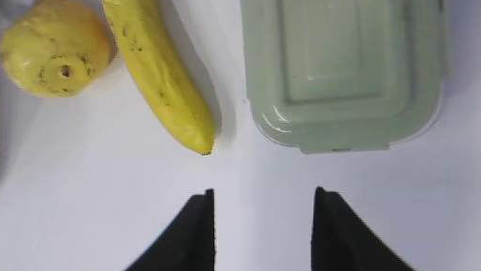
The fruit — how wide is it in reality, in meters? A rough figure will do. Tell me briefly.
Looks like 0.07 m.
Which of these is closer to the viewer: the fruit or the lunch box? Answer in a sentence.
The lunch box is closest.
